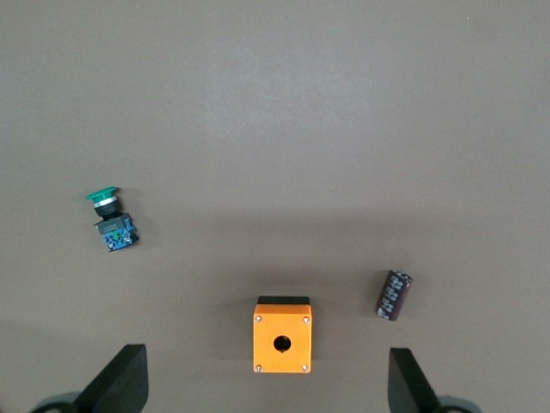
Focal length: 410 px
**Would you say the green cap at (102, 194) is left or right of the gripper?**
left

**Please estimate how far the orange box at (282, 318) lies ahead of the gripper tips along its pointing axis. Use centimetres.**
33.5 cm

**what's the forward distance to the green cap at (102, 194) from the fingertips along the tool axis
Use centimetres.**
35.5 cm

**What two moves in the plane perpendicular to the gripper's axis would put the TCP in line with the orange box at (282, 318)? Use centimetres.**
left: 0.6 cm, then down: 11.7 cm

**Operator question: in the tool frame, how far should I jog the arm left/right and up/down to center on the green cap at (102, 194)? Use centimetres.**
left: 23.0 cm, then up: 3.5 cm

